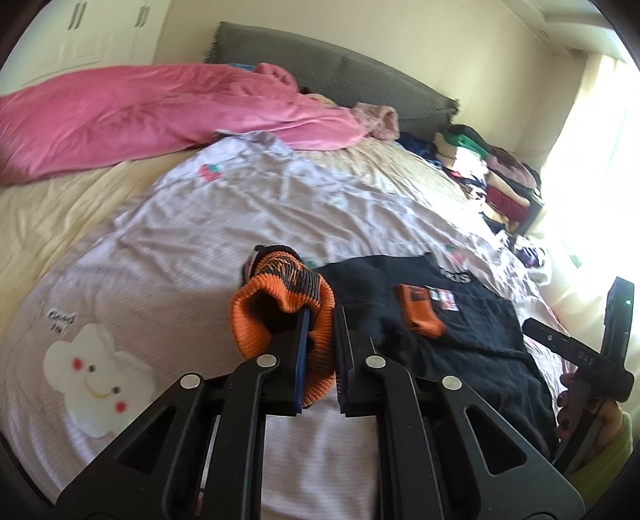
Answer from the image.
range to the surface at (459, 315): 36 cm
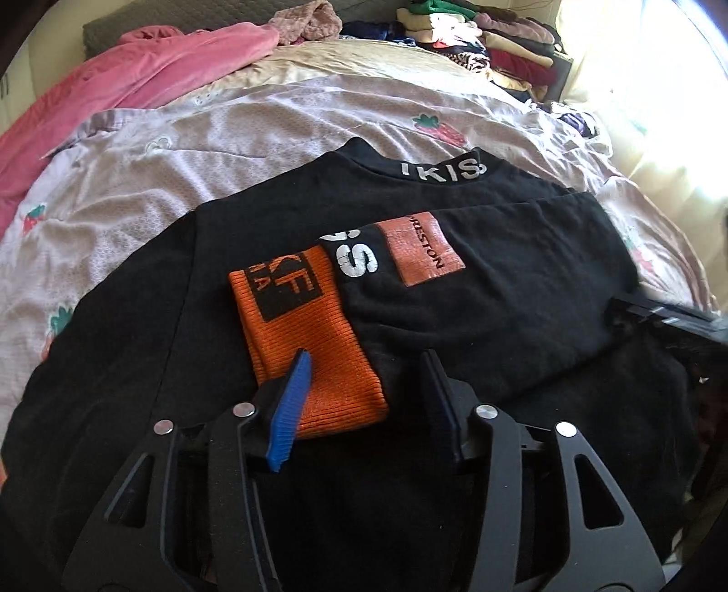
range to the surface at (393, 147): 23 cm
